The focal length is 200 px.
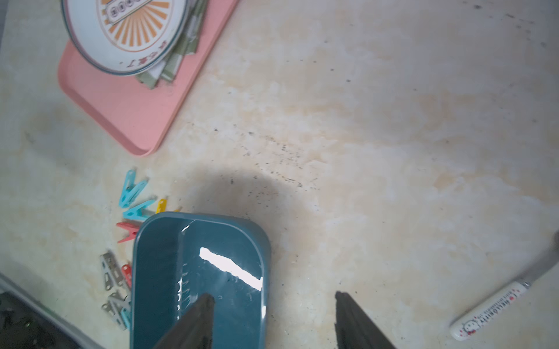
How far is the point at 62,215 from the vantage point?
35.4 centimetres

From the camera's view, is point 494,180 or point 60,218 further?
point 60,218

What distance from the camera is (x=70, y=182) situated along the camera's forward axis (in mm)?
347

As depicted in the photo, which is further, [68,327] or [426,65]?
[68,327]

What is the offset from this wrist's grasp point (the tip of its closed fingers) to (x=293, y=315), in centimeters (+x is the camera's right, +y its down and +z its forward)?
(2.2, 11.5, 16.4)

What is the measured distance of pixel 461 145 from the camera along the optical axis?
209 mm

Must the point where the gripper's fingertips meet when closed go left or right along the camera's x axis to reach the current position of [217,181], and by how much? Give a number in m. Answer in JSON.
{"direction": "left", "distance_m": 0.085}

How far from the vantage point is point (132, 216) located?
305 millimetres

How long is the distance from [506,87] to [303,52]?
0.214m

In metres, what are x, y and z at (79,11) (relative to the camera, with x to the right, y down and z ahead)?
(-0.272, -0.220, 0.271)

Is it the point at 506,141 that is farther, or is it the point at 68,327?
the point at 68,327

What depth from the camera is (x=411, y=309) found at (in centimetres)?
22.6

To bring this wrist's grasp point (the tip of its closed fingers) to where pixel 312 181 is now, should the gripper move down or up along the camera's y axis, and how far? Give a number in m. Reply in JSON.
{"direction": "up", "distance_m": 0.051}

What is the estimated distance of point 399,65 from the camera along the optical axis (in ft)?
0.722

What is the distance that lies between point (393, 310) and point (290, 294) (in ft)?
0.403

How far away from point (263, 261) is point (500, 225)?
249mm

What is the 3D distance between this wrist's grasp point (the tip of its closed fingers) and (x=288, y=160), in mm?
176

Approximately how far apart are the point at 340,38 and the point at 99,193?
1.405ft

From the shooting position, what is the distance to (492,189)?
8.03 inches

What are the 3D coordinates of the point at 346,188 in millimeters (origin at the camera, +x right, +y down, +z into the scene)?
(85, 8, 238)

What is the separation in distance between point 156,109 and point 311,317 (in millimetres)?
352

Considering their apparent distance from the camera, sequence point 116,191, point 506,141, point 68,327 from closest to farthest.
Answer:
point 506,141 < point 116,191 < point 68,327

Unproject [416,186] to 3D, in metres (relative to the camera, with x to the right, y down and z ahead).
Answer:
(0.158, 0.006, 0.220)

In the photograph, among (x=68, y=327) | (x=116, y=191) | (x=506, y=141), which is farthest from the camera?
(x=68, y=327)

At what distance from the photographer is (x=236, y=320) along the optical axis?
0.280 m

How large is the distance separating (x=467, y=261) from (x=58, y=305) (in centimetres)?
64.7

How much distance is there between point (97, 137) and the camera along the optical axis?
0.328 m
